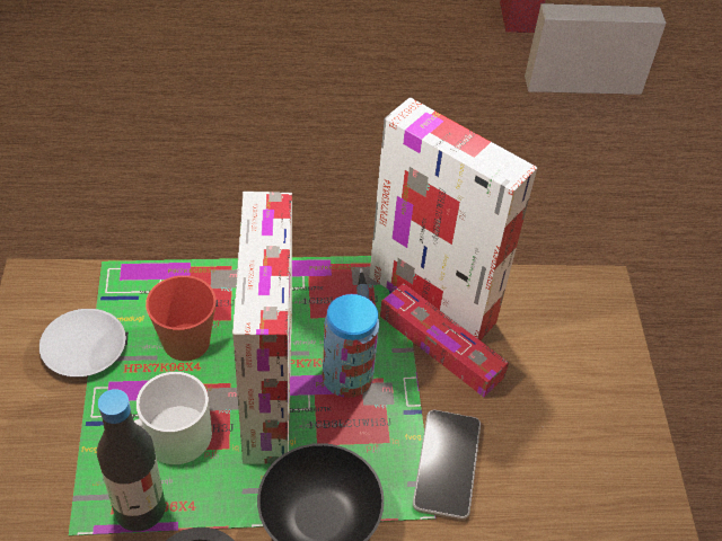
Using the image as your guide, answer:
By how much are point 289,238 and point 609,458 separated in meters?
0.504

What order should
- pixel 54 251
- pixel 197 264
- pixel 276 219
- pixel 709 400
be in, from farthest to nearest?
pixel 54 251
pixel 709 400
pixel 197 264
pixel 276 219

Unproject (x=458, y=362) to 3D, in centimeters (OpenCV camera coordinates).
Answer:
(12.8, 12.0, 129.8)

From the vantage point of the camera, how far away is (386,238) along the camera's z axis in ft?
4.394

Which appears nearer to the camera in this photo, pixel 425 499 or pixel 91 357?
pixel 425 499

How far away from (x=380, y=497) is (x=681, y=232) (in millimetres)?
1877

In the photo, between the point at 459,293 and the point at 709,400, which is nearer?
the point at 459,293

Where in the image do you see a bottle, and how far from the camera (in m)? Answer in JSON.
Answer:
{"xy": [129, 466], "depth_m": 1.048}

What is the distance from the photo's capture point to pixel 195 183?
9.159 ft

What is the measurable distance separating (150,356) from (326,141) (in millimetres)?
1699

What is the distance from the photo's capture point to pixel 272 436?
1.173m

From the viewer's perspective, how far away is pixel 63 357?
130.2 centimetres

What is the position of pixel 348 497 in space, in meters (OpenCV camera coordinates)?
(-0.016, 0.273, 1.192)

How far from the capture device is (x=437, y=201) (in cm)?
122.3

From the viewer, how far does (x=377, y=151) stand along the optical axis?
2.915 metres

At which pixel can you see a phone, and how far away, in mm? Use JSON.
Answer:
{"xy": [447, 464], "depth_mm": 1226}

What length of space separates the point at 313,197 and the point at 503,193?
1.672m

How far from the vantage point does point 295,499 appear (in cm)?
118.8

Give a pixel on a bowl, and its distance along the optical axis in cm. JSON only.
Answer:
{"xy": [320, 496], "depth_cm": 119.4}

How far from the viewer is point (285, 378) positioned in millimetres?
1079
